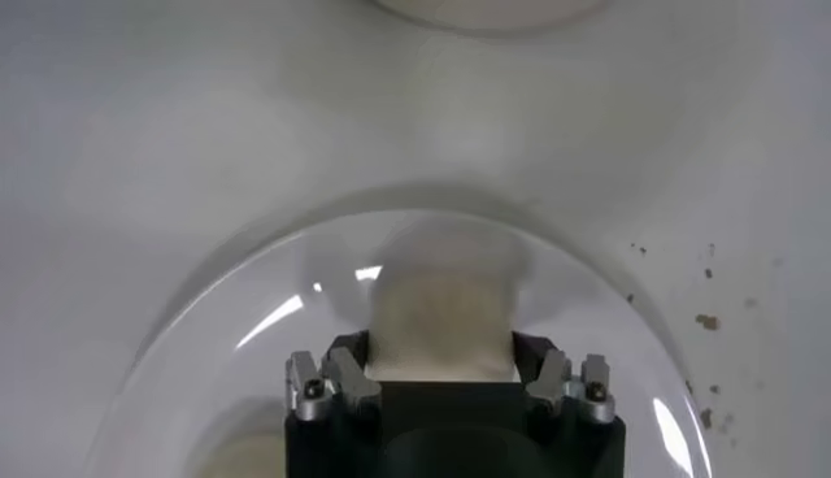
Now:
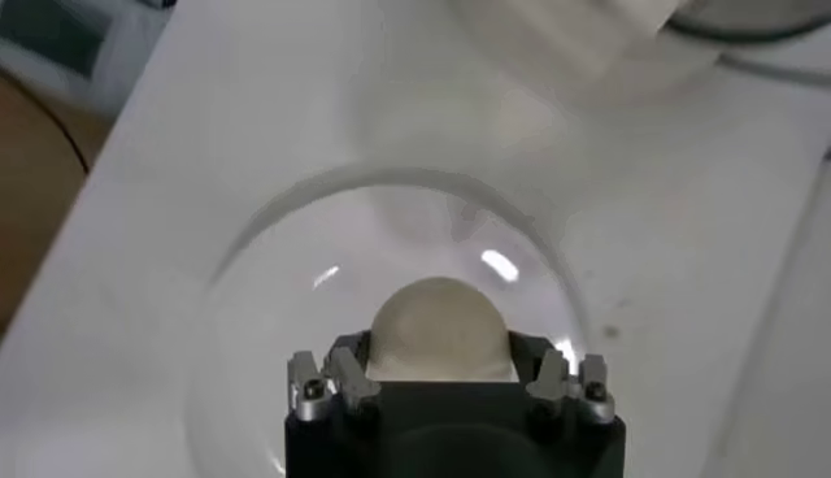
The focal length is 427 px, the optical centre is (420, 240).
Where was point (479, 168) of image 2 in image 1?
[433, 162]
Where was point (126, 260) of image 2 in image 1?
out of view
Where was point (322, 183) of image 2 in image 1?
[225, 259]
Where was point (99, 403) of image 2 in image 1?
out of view
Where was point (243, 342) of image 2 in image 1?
out of view
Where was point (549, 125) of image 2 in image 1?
[508, 73]
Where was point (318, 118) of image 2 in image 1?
[194, 175]
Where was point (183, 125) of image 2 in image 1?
[15, 247]
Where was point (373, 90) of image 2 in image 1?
[255, 113]
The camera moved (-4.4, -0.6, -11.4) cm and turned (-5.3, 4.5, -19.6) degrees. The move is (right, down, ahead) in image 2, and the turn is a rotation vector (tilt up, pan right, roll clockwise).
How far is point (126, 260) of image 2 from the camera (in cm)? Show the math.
In image 1: out of view, so can't triangulate
Depth by eye ≈ 31.8 cm
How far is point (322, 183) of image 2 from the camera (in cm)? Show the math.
In image 1: (225, 259)
Lens distortion: small
Corrected for the turn = (225, 259) rotated by (5.3, -4.5, 19.6) degrees = (194, 145)
Disparity in x = 194 - 322 = -128 px
Pixels from centre = 194 - 420 = -226 px
Depth = (focal length · move right - pixels from centre · move ahead) / disparity = (427 · (-4.4) - (-226) · (-11.4)) / (-128) = (-1878.8 - 2576.4) / (-128) = -4455.2 / (-128) = 34.8 cm
